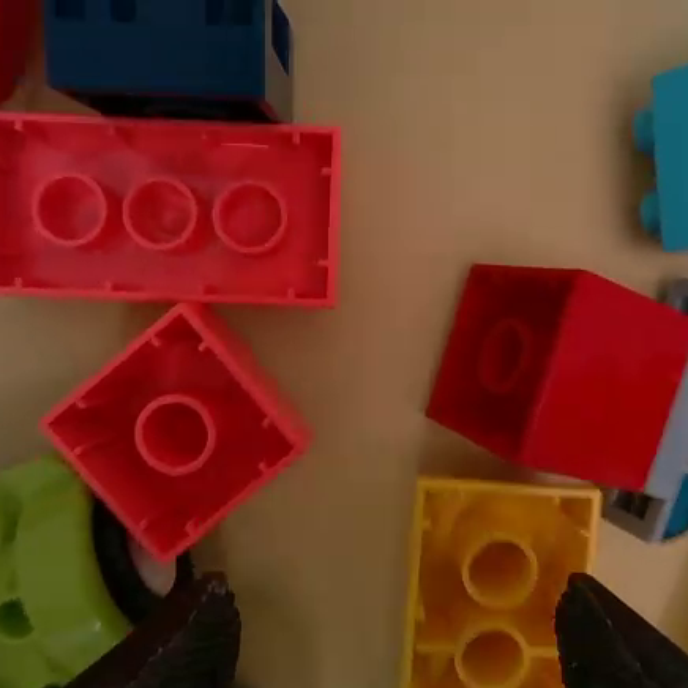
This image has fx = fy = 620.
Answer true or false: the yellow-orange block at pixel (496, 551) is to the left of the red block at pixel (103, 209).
False
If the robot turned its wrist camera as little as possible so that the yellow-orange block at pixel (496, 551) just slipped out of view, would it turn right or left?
Left
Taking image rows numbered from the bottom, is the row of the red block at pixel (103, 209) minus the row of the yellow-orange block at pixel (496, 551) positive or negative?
Positive
